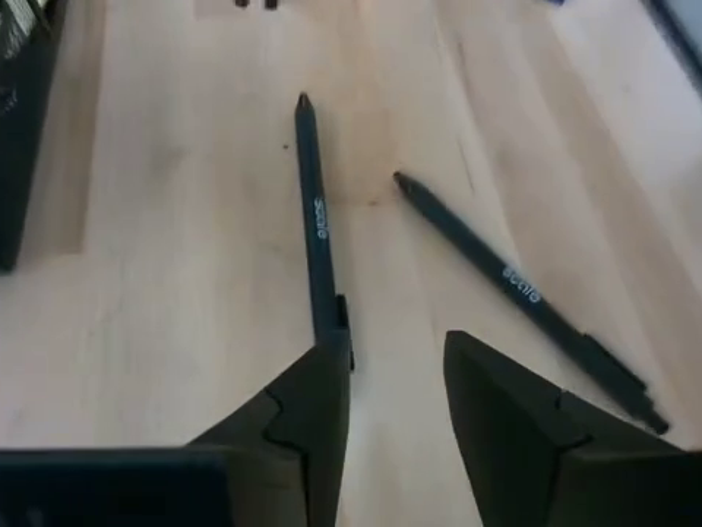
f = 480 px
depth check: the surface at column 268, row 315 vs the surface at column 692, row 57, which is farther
The surface at column 692, row 57.
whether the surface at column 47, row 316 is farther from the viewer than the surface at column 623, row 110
Nope.
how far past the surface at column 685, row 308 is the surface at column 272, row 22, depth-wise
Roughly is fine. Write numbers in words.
Five centimetres.
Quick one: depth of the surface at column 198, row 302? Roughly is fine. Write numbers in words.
Eighteen centimetres.
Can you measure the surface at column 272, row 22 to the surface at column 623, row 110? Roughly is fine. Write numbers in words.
Twenty centimetres.
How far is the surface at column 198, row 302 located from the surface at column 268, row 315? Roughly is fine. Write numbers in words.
Three centimetres.
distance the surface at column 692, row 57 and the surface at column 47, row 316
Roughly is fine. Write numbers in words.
Thirty-six centimetres.
